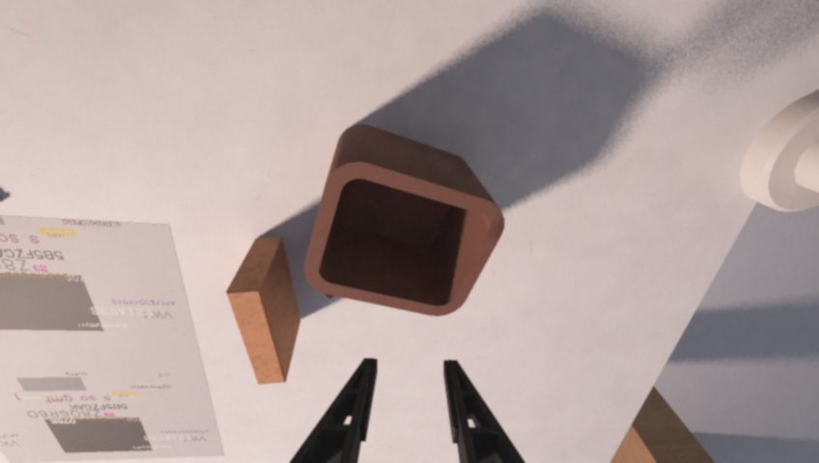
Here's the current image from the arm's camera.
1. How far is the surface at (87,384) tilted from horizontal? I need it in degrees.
around 0 degrees
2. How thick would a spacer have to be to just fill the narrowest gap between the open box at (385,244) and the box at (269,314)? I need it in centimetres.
around 3.6 cm
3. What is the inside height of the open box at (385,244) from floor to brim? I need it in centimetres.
around 7.0 cm
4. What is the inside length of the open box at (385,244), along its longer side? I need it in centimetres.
around 8.1 cm
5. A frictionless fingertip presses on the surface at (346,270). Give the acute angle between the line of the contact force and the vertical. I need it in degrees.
around 90 degrees
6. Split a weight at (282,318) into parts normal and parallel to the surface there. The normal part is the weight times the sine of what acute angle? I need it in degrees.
around 0 degrees
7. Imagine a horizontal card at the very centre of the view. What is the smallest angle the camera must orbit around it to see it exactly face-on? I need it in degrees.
around 30 degrees
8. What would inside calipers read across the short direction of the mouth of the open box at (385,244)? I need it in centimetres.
around 6.6 cm
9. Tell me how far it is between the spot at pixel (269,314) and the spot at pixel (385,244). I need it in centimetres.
around 9.0 cm
